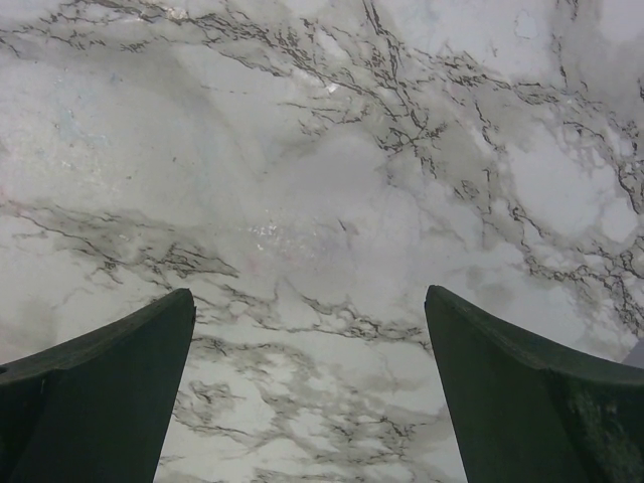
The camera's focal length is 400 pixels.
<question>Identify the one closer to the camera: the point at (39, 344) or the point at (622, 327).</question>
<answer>the point at (39, 344)</answer>
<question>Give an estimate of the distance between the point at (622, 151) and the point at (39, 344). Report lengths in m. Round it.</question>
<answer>~0.36 m</answer>
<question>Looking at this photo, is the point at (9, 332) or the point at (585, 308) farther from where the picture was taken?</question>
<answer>the point at (585, 308)</answer>
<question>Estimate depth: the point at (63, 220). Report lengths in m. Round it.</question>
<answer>~0.20 m</answer>
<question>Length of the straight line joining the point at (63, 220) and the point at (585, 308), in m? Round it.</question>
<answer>~0.33 m</answer>
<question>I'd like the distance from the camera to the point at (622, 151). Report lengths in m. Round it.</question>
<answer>~0.23 m</answer>
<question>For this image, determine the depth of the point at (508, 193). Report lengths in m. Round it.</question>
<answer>~0.23 m</answer>
